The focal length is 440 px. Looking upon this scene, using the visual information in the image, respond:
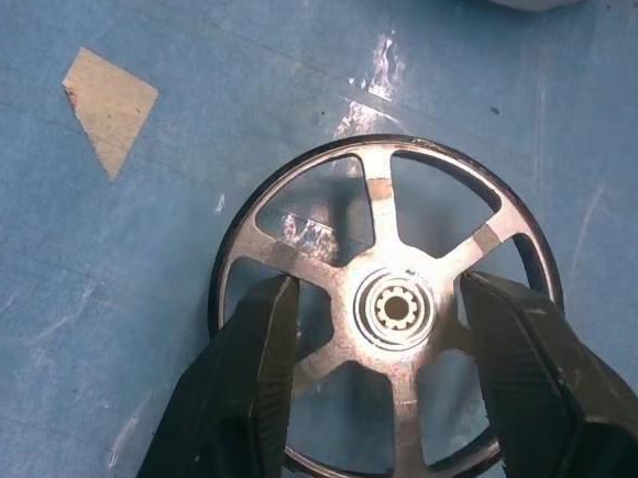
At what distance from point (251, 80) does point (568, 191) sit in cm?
10.8

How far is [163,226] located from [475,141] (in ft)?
0.33

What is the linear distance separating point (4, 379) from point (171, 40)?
10.5 cm

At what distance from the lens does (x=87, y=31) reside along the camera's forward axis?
5.01 inches

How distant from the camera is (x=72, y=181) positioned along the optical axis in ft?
0.40

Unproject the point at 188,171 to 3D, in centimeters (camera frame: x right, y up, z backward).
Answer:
(-3.7, 1.9, -12.6)

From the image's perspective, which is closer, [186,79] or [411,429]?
[411,429]

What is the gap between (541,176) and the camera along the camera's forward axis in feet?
0.46

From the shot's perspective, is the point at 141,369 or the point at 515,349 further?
the point at 141,369

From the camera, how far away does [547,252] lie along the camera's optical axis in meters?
0.10

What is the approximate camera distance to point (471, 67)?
0.462 feet

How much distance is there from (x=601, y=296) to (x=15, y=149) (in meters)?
0.18

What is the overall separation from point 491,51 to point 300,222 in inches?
3.42

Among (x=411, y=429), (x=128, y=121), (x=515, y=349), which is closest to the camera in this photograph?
(x=515, y=349)

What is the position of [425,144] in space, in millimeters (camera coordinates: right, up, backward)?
(26, 23, -107)

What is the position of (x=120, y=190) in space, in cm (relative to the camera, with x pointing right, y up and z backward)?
(-5.6, 1.4, -12.3)

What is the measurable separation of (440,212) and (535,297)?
57 mm

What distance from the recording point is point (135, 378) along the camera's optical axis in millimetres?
118

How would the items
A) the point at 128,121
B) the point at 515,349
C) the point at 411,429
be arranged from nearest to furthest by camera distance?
the point at 515,349 < the point at 411,429 < the point at 128,121

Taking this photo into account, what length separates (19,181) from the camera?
12.0 centimetres

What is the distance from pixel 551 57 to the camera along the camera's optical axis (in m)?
0.15

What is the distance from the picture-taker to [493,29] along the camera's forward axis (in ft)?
0.47

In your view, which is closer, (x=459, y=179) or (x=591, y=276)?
(x=459, y=179)
